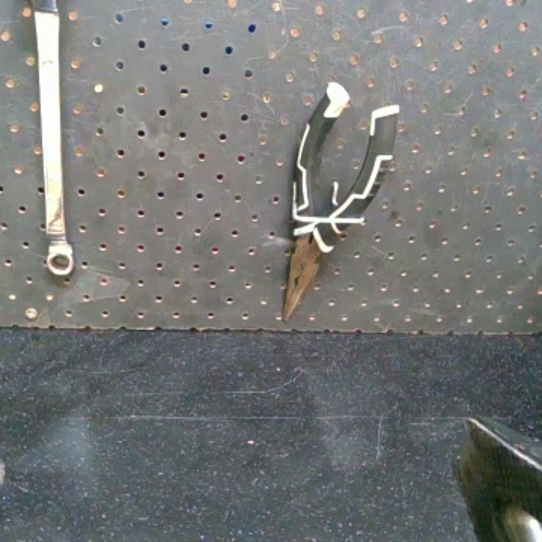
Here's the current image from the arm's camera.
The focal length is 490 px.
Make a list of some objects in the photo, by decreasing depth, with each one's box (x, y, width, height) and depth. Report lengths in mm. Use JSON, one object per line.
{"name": "black needle-nose pliers", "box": [283, 81, 116, 240], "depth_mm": 326}
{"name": "silver wrench", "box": [35, 0, 39, 276], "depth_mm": 311}

